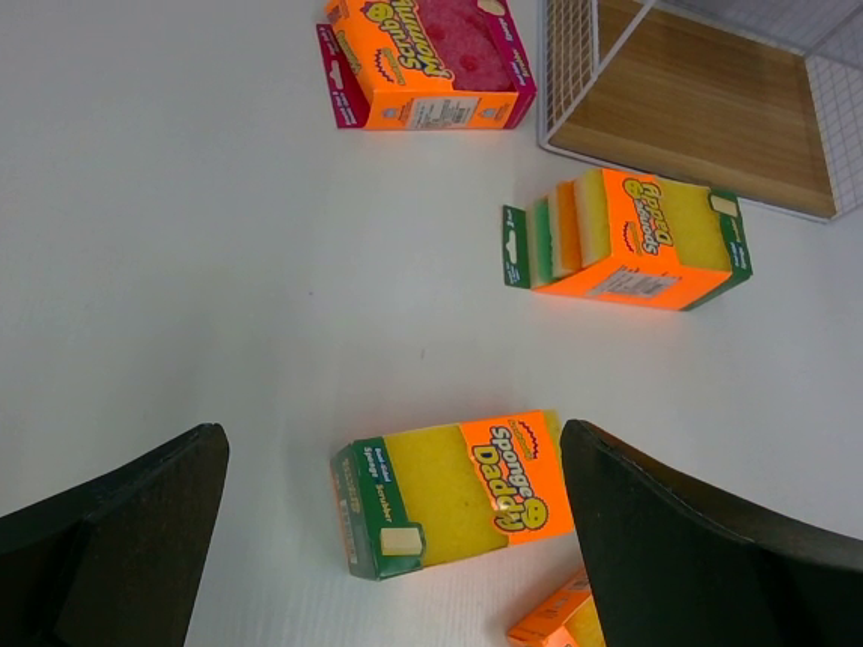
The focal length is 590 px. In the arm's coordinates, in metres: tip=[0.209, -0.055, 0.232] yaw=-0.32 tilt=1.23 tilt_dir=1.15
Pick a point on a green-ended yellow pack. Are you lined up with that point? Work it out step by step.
Green-ended yellow pack: pixel (449, 488)
Spot straight below the gripper: (298, 516)
Offset right in the image ≈ 0.071 m
Offset up in the image ≈ 0.011 m
Image right, in the arm's axes = (cos(yaw), sin(yaw)) = (cos(-0.32), sin(-0.32)) = (0.949, -0.315)
Image up, in the arm's axes = (-sin(yaw), cos(yaw)) = (0.315, 0.949)
Move = offset right × image right + offset up × image up = 0.071 × (0.949, -0.315) + 0.011 × (0.315, 0.949) = (0.071, -0.012) m
Target = tip + move = (0.209, -0.055) + (0.071, -0.012) = (0.280, -0.067) m
Length of the move = √(0.071² + (-0.012)²) = 0.072 m
Lined up (within 0.02 m)? 0.072 ≥ 0.02, so no
